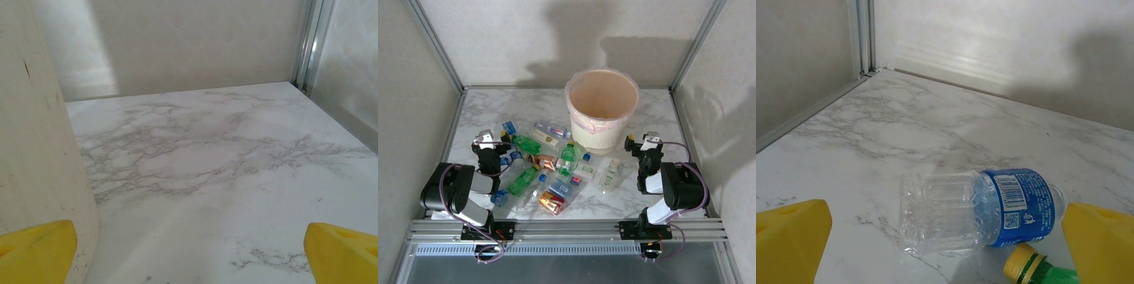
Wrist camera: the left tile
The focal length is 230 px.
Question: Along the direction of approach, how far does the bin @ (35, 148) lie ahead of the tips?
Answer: 4.3 centimetres

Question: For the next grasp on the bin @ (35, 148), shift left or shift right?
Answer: left

